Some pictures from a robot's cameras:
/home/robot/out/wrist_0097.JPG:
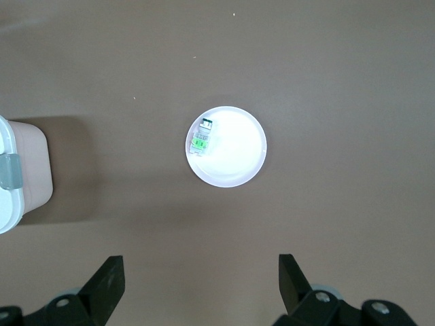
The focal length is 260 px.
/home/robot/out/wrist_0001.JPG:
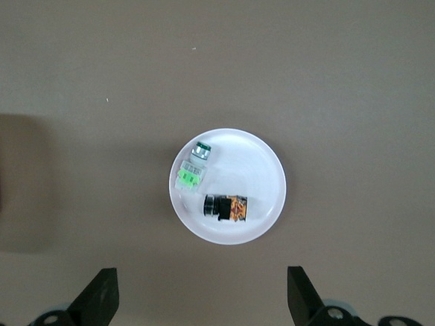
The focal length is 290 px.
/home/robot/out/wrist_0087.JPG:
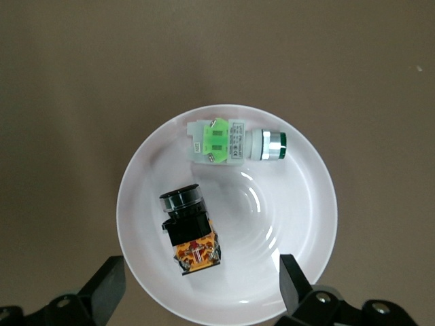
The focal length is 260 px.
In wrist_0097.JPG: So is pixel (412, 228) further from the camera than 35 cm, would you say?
Yep.

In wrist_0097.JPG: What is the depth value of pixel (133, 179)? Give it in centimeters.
62.8 cm.

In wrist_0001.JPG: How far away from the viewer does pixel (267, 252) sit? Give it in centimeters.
46.6 cm.

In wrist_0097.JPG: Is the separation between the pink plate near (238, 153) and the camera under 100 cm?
Yep.

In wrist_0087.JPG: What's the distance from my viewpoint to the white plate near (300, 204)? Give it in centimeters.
23.2 cm.

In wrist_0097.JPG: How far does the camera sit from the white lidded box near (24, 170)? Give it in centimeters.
51.2 cm.

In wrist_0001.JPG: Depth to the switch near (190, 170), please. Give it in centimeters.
44.3 cm.

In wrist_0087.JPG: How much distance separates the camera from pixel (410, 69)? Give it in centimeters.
24.1 cm.

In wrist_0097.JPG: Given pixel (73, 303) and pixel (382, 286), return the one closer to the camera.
Pixel (73, 303).

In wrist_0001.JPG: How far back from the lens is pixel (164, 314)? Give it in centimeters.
50.6 cm.

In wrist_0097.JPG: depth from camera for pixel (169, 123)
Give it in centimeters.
61.3 cm.

